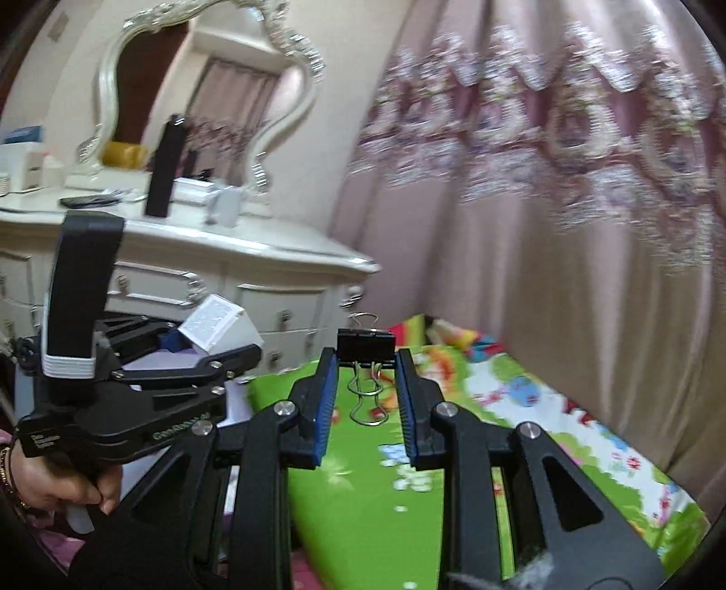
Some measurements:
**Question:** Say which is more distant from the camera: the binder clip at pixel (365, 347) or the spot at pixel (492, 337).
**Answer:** The spot at pixel (492, 337).

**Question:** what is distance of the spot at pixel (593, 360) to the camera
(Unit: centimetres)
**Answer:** Roughly 46.2 cm.

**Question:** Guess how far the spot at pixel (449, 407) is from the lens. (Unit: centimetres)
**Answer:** Roughly 7.7 cm.

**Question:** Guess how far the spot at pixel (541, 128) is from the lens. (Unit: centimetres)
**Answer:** Roughly 57.5 cm.

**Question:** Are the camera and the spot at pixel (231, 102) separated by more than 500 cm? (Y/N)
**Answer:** N.

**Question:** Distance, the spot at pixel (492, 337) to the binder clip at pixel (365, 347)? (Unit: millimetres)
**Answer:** Roughly 720 mm.

